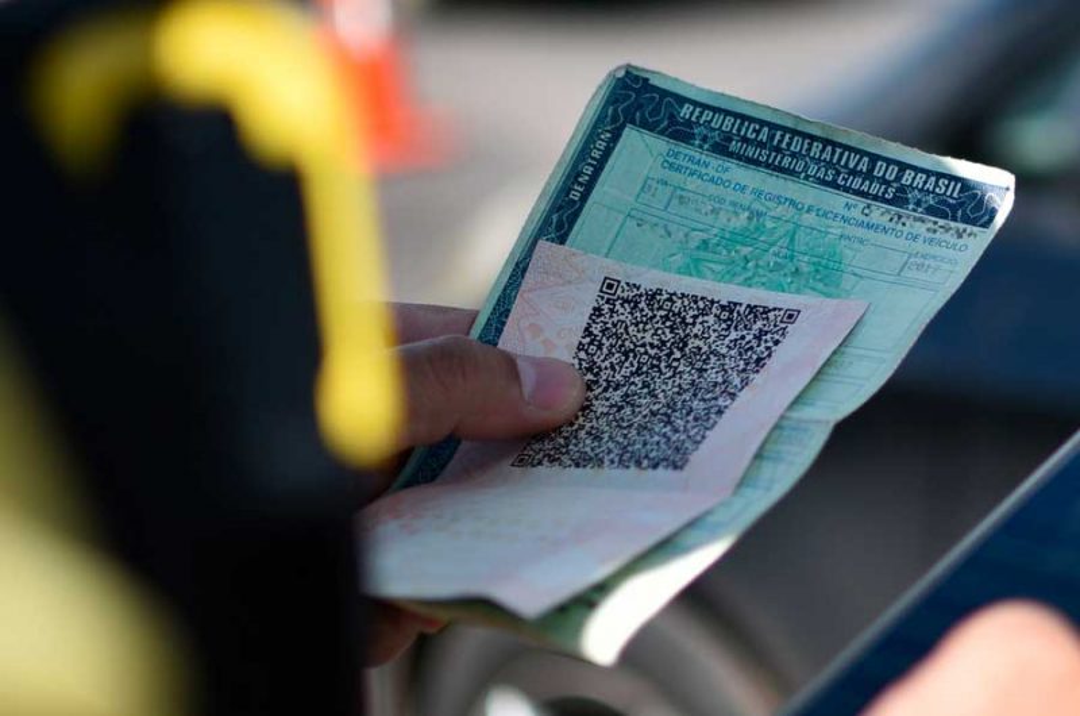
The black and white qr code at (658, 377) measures 4.3 cm across.
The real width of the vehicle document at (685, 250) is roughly 9.0 cm.
